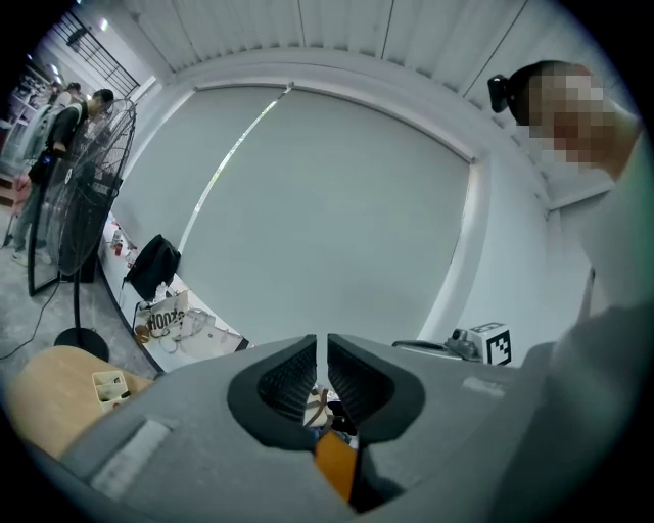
Using depth, how far is the surface at (314, 153) from the surface at (347, 304) (metres)? Format: JSON

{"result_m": 1.006}

How far off is the surface at (403, 325) from whoever took this picture (metres)? Format: JSON

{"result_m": 0.801}

Between the surface at (403, 325) and the surface at (340, 168), what's the distance (metres)? Format: JSON

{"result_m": 1.047}

Distance from the surface at (334, 264) to the surface at (226, 159) (metres)? Format: JSON

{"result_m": 1.187}

